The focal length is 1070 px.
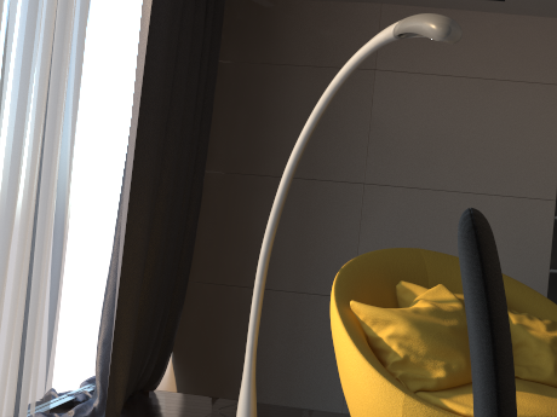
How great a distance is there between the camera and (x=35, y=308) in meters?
4.80

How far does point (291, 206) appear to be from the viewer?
21.6 ft

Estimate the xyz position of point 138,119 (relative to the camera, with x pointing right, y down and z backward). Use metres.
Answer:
(-0.62, -0.41, -4.99)

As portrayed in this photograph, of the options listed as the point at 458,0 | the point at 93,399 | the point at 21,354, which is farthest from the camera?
the point at 458,0

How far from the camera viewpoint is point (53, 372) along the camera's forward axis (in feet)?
18.2

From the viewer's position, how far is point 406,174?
6395 mm

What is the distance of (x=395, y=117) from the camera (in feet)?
21.1

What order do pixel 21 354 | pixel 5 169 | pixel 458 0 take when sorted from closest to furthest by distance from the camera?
pixel 5 169 → pixel 21 354 → pixel 458 0

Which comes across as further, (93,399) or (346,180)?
(346,180)

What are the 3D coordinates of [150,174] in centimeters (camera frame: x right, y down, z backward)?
(-58, -15, -504)

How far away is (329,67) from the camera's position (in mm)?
6568

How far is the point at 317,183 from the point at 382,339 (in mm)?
2347

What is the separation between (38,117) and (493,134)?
2.86m

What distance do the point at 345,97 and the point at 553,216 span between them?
1457 millimetres

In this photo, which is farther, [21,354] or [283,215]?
[283,215]

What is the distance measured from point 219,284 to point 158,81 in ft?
7.14

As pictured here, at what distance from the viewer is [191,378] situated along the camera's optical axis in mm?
6708

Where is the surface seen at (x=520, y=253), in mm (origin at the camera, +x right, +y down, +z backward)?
(1440, 266, -6245)

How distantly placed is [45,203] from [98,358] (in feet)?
2.56

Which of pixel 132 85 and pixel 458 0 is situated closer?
pixel 458 0

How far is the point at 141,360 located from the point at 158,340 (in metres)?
0.59

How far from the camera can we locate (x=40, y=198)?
4.81 m

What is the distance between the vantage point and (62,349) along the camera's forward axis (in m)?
5.65
